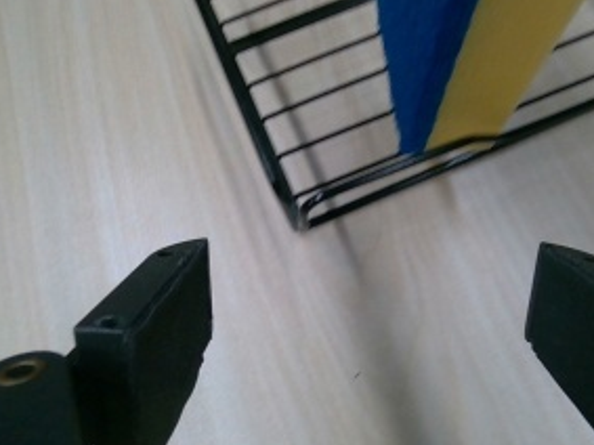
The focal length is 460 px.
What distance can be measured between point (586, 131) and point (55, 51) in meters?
0.271

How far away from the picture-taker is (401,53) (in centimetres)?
14.3

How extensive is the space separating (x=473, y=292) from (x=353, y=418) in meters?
0.068

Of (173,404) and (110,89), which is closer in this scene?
(173,404)

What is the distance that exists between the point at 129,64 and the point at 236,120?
7.1 centimetres

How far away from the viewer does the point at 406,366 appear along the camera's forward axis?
17.3 centimetres

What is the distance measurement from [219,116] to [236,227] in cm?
5.9

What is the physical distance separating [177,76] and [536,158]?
177 mm

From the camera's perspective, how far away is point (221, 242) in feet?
0.664

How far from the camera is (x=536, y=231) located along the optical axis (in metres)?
0.183

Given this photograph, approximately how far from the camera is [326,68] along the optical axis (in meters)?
0.226

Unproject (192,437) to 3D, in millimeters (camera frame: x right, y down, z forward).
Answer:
(-40, 83, 176)

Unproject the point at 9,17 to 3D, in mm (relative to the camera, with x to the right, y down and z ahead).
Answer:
(-163, -116, 270)

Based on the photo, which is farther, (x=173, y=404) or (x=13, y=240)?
(x=13, y=240)

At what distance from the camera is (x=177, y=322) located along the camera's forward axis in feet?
0.268

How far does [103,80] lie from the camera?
0.800ft

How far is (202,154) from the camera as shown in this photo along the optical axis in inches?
8.65

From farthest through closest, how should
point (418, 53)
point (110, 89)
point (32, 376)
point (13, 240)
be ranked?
point (110, 89)
point (13, 240)
point (418, 53)
point (32, 376)

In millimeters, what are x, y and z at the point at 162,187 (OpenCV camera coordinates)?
(-62, -16, 217)

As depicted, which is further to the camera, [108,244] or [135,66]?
[135,66]

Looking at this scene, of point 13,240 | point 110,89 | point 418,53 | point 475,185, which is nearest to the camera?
point 418,53

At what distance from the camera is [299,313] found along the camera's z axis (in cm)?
18.6

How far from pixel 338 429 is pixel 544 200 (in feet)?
0.413
